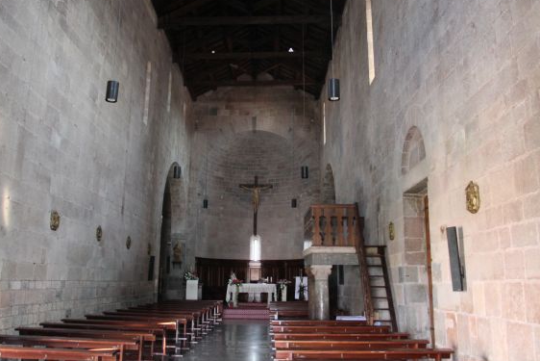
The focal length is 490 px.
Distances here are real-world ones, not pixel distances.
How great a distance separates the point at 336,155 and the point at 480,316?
1076cm

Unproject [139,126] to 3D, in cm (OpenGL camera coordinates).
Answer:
(-354, 146, -1323)

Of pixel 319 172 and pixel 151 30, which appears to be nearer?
pixel 151 30

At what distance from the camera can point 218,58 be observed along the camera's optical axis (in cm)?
1726

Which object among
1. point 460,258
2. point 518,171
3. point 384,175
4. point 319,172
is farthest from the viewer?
point 319,172

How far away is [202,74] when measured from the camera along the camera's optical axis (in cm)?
1986

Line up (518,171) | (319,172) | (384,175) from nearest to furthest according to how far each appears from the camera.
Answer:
(518,171) < (384,175) < (319,172)

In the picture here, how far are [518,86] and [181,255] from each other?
15.9 meters

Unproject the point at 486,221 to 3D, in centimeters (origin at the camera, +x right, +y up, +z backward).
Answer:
(221, -42, -511)

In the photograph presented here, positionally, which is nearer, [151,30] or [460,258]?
[460,258]

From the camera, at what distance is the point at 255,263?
2122cm

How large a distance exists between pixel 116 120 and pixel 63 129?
2.80m

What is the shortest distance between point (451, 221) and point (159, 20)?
459 inches

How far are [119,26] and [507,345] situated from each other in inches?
402

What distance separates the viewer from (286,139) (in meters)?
21.2

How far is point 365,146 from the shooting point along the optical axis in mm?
11377

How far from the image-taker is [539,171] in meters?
4.14

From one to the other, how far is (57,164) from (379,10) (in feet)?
22.5

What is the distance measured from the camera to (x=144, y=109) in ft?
45.2

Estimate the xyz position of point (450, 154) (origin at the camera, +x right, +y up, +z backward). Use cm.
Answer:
(222, 32, -615)

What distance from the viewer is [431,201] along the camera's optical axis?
22.5ft

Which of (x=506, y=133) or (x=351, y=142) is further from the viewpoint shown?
(x=351, y=142)

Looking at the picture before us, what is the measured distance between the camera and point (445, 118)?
6331mm
